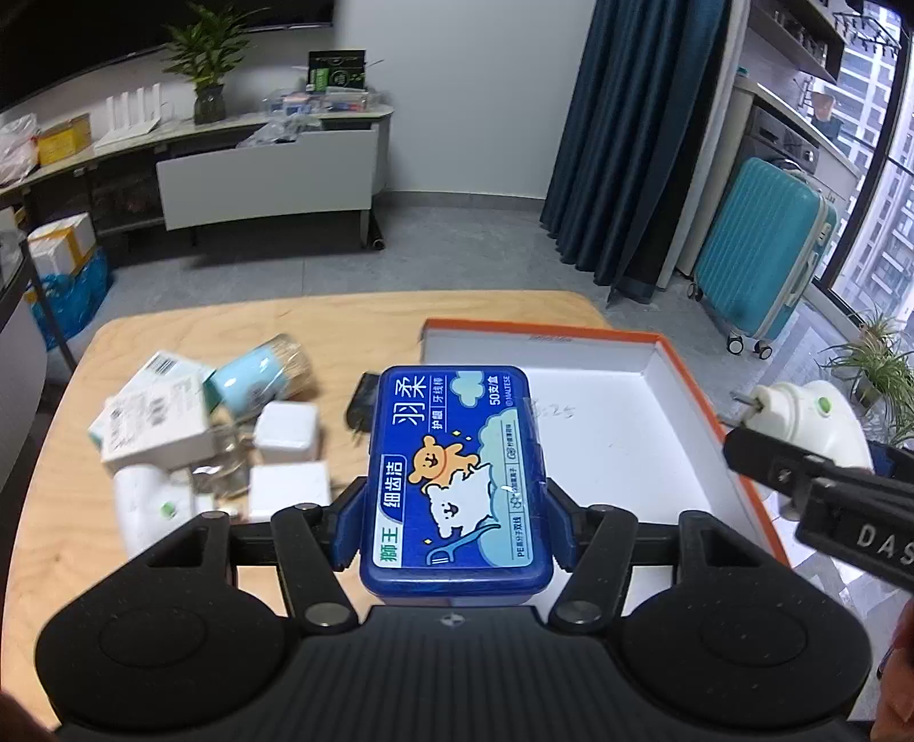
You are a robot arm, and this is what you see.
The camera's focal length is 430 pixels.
Prompt: Horizontally, relative to the blue floss tin at (455, 495), is the orange-rimmed white tray at (629, 431) left or right in the picture?
A. left
B. right
Response: B.

Prompt: Looking at the gripper camera image, is the blue floss tin at (455, 495) narrower than 3 centimeters?
A. Yes
B. No
Response: B.

Prompt: Which way, closer to the camera or farther from it, must the blue floss tin at (455, 495) be carried to arrive at the orange-rimmed white tray at (629, 431)?
A. farther
B. closer
Response: A.

